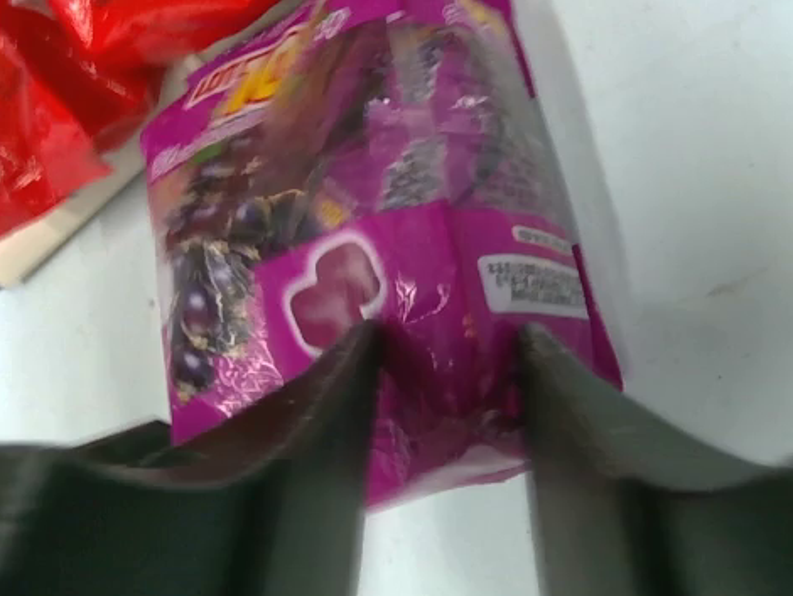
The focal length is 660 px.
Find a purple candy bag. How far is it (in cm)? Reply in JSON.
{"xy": [351, 171], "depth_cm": 15.8}
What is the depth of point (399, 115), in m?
0.157
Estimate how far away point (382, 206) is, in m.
0.150
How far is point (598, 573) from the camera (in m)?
0.068
